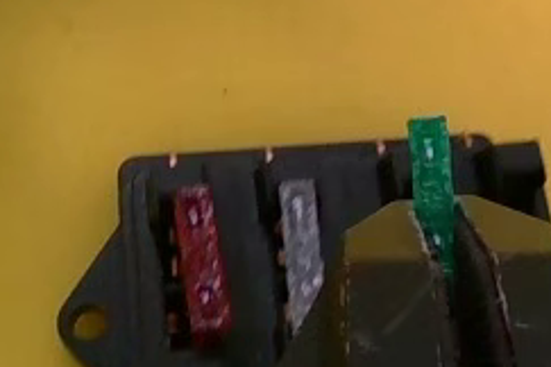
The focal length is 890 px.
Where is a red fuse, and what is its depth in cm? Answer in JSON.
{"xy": [205, 279], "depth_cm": 12.4}
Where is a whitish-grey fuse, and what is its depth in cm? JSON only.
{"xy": [295, 193], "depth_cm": 13.2}
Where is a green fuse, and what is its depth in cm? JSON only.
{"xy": [427, 132], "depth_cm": 11.2}
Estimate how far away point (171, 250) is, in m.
0.130
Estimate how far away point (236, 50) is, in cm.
15.4
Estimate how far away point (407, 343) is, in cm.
6.9
